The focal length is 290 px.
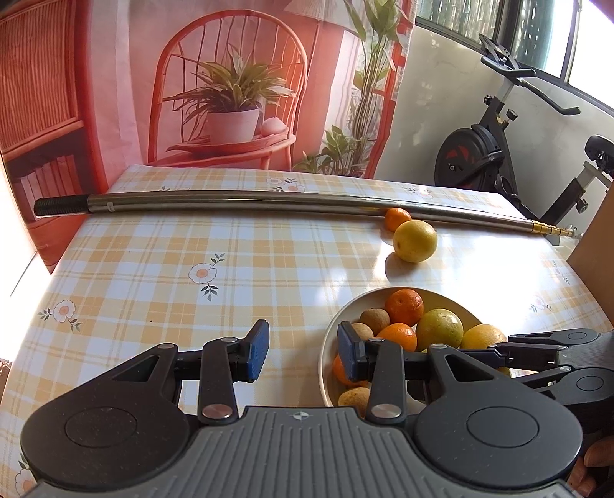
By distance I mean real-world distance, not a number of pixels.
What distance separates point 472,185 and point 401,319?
1249mm

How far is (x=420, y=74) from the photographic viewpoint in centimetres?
118.4

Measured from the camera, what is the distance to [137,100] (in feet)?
1.419

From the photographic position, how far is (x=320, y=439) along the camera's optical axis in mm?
52

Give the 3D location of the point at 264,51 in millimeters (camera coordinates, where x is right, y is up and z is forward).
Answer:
(-86, 486, 534)

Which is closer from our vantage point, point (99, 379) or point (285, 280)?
point (99, 379)

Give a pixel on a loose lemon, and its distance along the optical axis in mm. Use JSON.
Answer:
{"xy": [415, 240], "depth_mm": 333}

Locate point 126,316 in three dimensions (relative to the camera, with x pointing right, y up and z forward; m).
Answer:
(-0.172, -0.056, 0.242)

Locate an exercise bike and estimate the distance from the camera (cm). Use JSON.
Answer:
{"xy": [480, 161], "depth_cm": 107.5}

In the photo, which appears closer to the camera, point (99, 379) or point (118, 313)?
point (99, 379)

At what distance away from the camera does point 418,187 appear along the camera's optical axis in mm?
562

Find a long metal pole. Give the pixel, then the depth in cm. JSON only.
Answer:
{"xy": [250, 201], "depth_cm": 38.6}

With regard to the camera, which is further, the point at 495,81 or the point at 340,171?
the point at 495,81

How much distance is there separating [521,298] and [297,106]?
0.704 m

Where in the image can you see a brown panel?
(599, 245)

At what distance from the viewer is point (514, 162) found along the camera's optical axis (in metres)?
1.125

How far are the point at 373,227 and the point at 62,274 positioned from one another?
0.431 m

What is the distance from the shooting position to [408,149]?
148.9cm

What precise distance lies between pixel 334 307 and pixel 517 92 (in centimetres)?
162.5

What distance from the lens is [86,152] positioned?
16.23 inches

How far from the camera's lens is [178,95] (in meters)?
0.485

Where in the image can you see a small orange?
(397, 219)

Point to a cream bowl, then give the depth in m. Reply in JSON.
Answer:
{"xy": [368, 297], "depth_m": 0.273}
